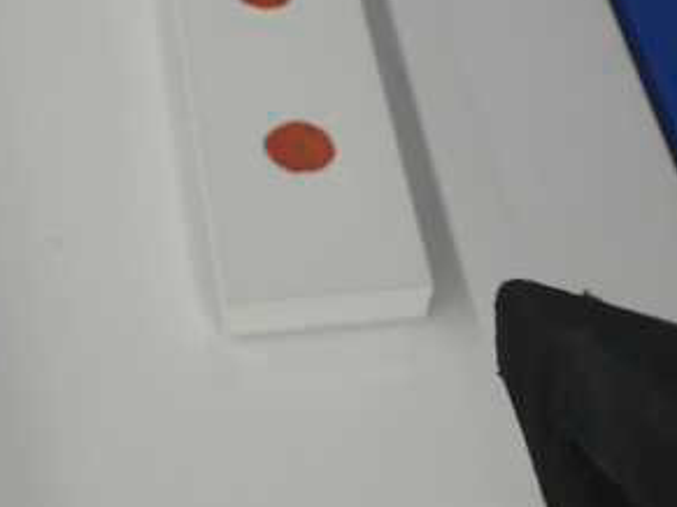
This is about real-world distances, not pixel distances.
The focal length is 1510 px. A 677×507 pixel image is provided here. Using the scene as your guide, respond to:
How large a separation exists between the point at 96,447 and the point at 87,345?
31 mm

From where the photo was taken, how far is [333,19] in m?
0.45

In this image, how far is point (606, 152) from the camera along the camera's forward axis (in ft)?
1.48

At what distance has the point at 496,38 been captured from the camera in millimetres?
474

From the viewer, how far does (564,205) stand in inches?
17.23

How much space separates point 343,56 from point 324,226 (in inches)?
2.40

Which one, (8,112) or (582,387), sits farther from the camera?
(8,112)

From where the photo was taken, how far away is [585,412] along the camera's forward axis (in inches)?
5.25

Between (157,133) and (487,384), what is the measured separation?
122 mm

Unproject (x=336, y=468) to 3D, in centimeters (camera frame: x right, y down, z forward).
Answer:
(-0.1, 5.4, 38.1)

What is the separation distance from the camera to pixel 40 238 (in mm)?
415

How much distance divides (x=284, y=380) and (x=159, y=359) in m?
0.03

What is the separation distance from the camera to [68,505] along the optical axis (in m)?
0.37

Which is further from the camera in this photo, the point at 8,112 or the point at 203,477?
the point at 8,112

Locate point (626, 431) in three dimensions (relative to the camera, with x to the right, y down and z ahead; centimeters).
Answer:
(2.3, 1.4, 12.1)

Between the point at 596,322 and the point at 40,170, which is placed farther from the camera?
the point at 40,170

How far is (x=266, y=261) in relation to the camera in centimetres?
39.7

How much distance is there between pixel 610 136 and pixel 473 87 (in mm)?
43

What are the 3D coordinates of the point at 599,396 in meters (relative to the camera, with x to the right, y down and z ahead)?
(0.022, 0.012, 0.129)

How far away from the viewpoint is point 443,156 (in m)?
0.44

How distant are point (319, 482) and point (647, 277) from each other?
0.11 m

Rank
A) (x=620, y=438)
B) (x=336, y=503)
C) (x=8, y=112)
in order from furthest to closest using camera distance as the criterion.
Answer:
(x=8, y=112) → (x=336, y=503) → (x=620, y=438)

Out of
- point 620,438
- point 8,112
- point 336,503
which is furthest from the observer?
point 8,112
